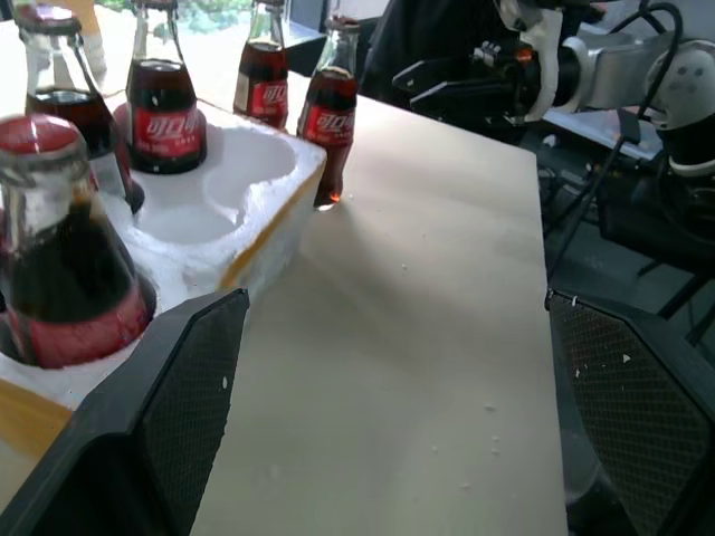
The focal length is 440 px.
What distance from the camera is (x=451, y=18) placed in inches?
35.08

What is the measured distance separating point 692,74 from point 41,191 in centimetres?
44.4

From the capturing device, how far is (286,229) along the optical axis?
31.3 cm

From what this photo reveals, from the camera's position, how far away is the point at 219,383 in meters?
0.08

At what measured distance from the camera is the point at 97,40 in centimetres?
53.3

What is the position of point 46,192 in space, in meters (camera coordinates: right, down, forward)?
(-0.106, -0.027, 0.149)

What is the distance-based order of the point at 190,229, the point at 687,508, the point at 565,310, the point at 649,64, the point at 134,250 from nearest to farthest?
the point at 687,508, the point at 565,310, the point at 134,250, the point at 190,229, the point at 649,64

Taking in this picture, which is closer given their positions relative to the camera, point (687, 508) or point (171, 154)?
point (687, 508)

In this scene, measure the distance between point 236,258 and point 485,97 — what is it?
0.26m

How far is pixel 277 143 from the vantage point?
0.34m

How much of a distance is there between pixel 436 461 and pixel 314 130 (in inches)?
11.34

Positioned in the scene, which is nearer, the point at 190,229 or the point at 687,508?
the point at 687,508

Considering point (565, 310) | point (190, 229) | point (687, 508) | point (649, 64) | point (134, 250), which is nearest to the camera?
point (687, 508)

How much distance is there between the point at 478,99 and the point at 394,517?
1.056 ft

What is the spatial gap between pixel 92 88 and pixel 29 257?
0.446ft

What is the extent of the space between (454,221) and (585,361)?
41.1 cm

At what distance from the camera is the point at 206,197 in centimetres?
31.6

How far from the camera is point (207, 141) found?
338 millimetres

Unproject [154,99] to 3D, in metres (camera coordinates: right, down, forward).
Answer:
(-0.136, -0.115, 0.294)

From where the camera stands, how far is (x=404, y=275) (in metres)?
0.40

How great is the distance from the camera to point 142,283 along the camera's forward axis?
0.22 m

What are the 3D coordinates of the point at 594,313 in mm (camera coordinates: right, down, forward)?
(45, 8, 84)

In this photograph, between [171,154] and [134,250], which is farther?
[171,154]
